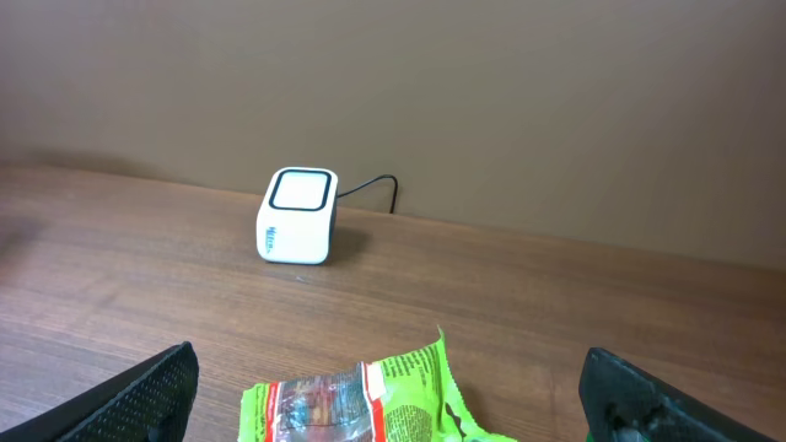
1. Straight-line distance, gripper fingertips to the white rounded-square barcode scanner? Answer in millimeters. Digits only.
405
2. Distance, please: fingertips to the packet. Answer in millimeters. Digits only.
190
